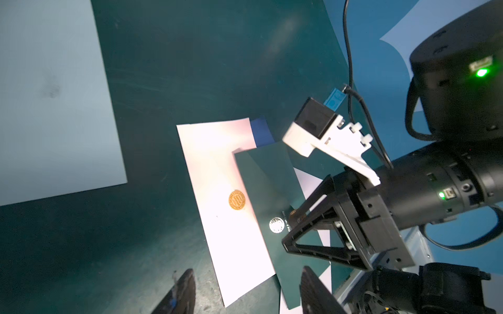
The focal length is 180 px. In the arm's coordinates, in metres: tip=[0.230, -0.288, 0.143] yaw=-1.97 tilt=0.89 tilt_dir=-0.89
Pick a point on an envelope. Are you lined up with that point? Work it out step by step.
Envelope: pixel (210, 141)
Where the gripper would land if it went straight down: (191, 247)
Offset right in the image ≈ 0.014 m
Offset up in the image ≈ 0.126 m
Image right, in the arm's axes = (cos(yaw), sin(yaw)) = (cos(-1.97), sin(-1.97)) = (-0.389, -0.921)
Image up, in the arm's axes = (-sin(yaw), cos(yaw)) = (0.921, -0.389)
Move = offset right * image right + offset up * image up = 0.014 * (-0.389, -0.921) + 0.126 * (0.921, -0.389) = (0.111, -0.062) m
New position = tip + move = (0.230, -0.288) + (0.111, -0.062) = (0.341, -0.350) m
Length of the move = sqrt(0.111^2 + (-0.062)^2) = 0.127 m
Lined up (within 0.02 m)? 0.127 >= 0.02, so no
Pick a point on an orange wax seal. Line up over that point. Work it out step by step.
Orange wax seal: pixel (236, 197)
Where the gripper would land if it went straight down: (191, 247)
Offset right in the image ≈ 0.057 m
Offset up in the image ≈ 0.056 m
Image right, in the arm's axes = (cos(yaw), sin(yaw)) = (cos(-1.97), sin(-1.97)) = (-0.389, -0.921)
Image up, in the arm's axes = (-sin(yaw), cos(yaw)) = (0.921, -0.389)
Move = offset right * image right + offset up * image up = 0.057 * (-0.389, -0.921) + 0.056 * (0.921, -0.389) = (0.029, -0.074) m
New position = tip + move = (0.230, -0.288) + (0.029, -0.074) = (0.259, -0.362) m
Length of the move = sqrt(0.029^2 + (-0.074)^2) = 0.079 m
Lined up already (within 0.02 m)? 0.079 >= 0.02, so no
